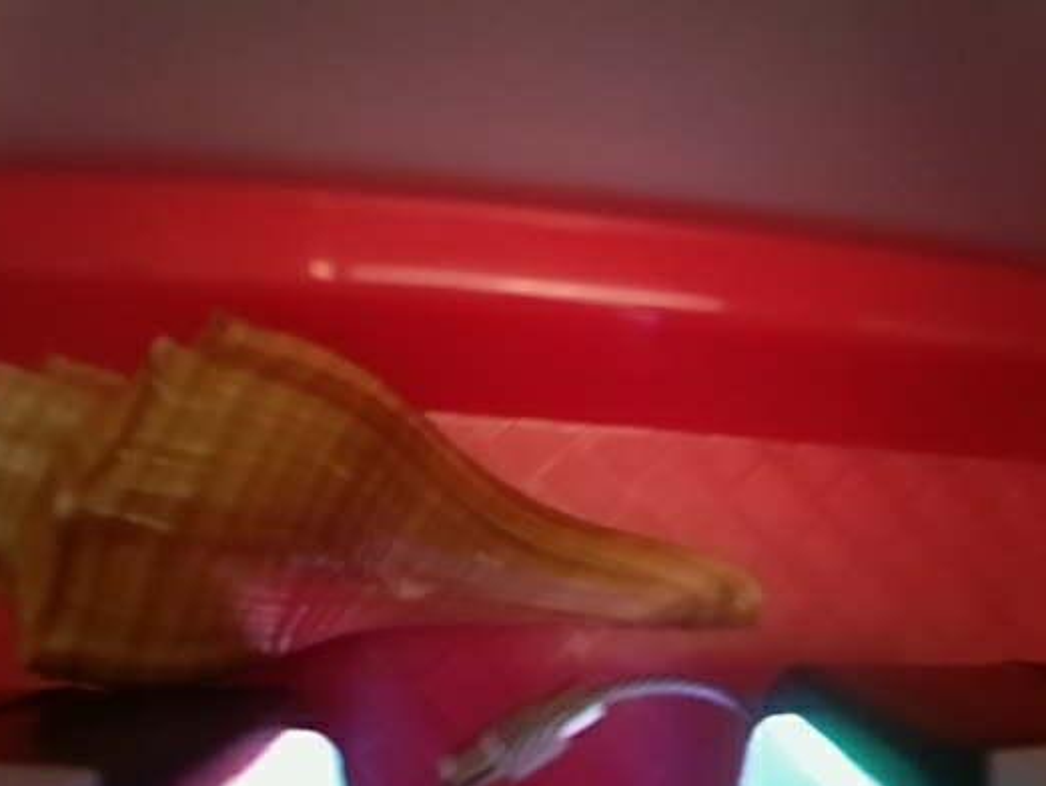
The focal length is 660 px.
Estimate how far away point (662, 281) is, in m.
0.07
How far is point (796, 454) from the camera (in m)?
0.08
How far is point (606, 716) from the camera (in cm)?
7.7
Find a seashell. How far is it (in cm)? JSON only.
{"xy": [221, 510], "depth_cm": 4.7}
